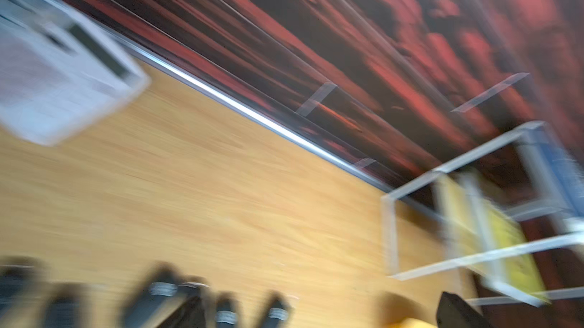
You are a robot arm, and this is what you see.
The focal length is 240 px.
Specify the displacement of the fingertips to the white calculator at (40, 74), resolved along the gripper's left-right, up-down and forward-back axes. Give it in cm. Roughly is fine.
left 33, then up 5, then forward 24
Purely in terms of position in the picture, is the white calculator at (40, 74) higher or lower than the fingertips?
higher
